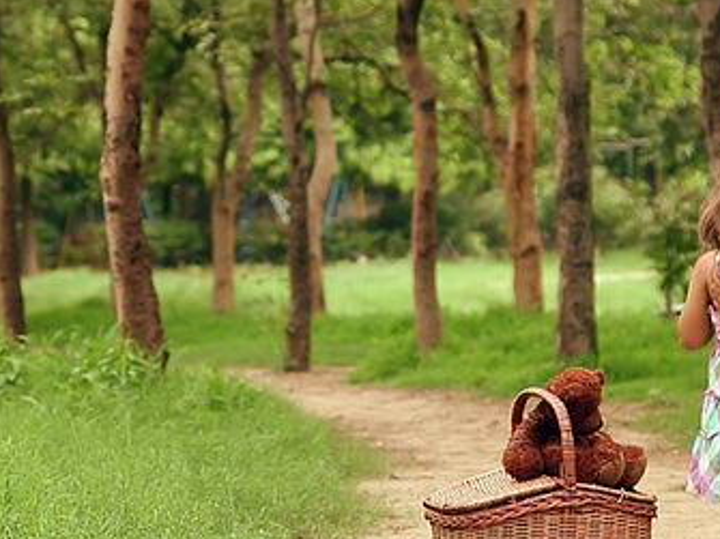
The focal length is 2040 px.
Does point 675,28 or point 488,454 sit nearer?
point 488,454

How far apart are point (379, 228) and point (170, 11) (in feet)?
100

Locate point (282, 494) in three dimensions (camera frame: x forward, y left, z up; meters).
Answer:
(10.65, 0.40, -1.18)

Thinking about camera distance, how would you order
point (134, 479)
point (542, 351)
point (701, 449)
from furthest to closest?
point (542, 351) → point (134, 479) → point (701, 449)

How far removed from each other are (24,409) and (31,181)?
3872 cm

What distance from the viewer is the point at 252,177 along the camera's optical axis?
188 ft

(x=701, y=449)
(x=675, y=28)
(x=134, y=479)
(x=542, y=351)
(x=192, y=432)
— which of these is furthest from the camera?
(x=675, y=28)

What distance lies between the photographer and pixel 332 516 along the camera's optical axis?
35.2 ft

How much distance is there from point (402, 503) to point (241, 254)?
48.2 metres

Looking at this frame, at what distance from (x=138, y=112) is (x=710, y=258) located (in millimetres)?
8974

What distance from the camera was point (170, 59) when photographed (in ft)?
102

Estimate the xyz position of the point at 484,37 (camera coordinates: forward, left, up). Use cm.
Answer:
(3036, -185, 344)

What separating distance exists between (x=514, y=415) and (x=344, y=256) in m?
50.3

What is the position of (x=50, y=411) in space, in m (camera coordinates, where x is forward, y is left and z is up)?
(12.33, 1.88, -0.86)

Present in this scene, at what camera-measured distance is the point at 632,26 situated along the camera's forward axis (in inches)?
1164

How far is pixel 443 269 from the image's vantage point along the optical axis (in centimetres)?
4956

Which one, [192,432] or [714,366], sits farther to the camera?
[192,432]

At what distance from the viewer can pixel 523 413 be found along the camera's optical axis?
7.59 m

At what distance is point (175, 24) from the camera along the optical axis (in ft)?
98.6

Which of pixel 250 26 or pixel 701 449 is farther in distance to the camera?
pixel 250 26

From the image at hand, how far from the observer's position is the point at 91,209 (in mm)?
65533

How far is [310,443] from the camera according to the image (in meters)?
13.4

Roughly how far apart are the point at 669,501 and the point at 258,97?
2058cm
